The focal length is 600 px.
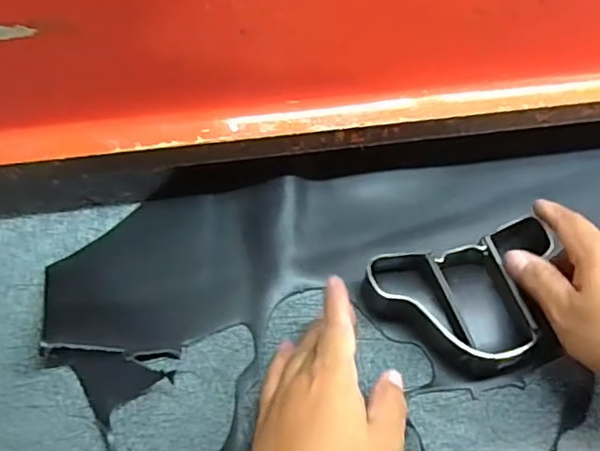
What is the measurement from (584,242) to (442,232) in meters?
0.111

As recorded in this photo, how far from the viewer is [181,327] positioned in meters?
0.420

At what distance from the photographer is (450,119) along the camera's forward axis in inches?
17.87

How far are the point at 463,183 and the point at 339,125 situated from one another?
4.96 inches

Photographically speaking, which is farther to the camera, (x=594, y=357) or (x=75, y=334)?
(x=75, y=334)

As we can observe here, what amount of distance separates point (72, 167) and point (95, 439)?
186mm

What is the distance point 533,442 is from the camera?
0.384 m

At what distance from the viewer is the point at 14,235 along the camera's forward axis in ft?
1.499

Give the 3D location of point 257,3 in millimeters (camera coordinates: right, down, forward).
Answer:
(-26, -137, 367)

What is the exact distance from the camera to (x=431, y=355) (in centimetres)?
41.7

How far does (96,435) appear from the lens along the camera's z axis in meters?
0.381

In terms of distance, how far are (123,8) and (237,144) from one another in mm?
122

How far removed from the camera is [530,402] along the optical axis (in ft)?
1.306

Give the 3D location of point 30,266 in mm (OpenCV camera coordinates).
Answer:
(-201, 30, 444)

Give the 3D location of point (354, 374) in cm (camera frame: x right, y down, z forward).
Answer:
(3.0, 8.2, 32.7)

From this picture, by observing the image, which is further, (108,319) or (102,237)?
(102,237)

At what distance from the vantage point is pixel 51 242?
45.5 centimetres

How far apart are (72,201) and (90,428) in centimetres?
17.8

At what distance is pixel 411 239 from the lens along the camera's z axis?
0.459m

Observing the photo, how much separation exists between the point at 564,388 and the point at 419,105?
22.3cm

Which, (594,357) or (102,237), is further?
(102,237)

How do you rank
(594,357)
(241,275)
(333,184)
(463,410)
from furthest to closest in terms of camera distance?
(333,184) > (241,275) > (463,410) > (594,357)

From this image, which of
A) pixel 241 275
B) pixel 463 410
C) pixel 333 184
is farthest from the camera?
pixel 333 184
